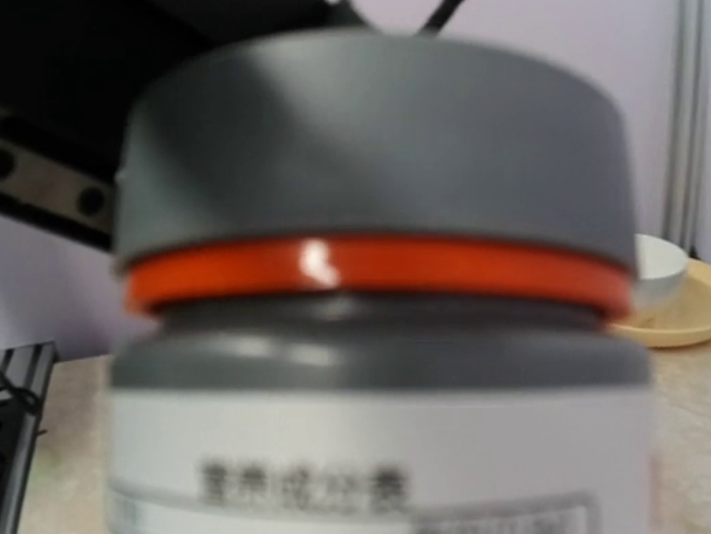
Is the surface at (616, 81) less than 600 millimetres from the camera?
Nope.
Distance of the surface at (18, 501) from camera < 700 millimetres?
Yep.
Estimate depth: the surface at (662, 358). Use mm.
~575 millimetres.
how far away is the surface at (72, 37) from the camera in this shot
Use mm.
~109 millimetres.
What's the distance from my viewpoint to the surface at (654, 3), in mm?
~736 millimetres.
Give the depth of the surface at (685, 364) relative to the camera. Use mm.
~565 millimetres.
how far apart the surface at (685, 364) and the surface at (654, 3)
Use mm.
~426 millimetres.
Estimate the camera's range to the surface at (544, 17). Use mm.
~705 millimetres.
